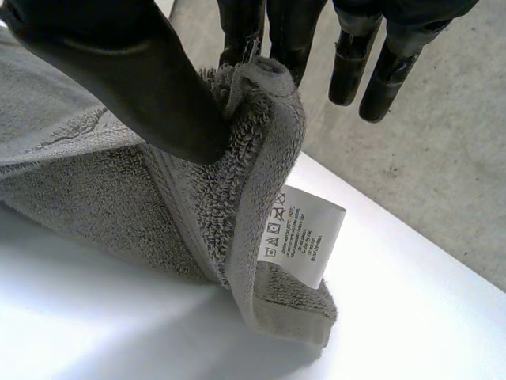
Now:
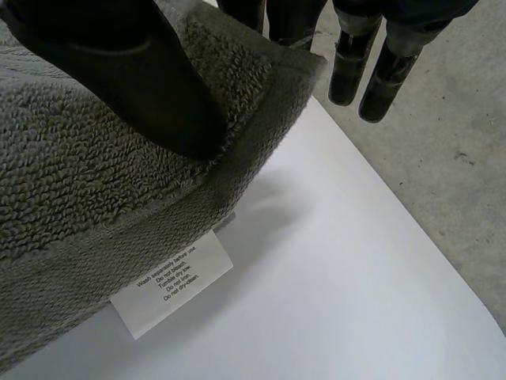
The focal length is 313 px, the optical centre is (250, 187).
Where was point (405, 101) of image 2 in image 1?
[446, 187]
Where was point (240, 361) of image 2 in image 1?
out of view
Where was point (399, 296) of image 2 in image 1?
out of view
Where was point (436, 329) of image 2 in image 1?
out of view
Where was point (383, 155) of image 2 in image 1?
[442, 232]
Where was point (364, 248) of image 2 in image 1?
[463, 325]
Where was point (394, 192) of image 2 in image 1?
[462, 262]
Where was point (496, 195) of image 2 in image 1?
out of view
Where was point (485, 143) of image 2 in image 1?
out of view
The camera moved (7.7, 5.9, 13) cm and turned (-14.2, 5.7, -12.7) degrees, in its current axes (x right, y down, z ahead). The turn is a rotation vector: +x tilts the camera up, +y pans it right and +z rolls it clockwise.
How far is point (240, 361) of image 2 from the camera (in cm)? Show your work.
In image 1: out of view, so can't triangulate
Depth by eye ≈ 19.1 cm
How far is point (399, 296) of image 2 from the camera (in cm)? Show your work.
In image 1: out of view, so can't triangulate
Depth by eye ≈ 32.6 cm
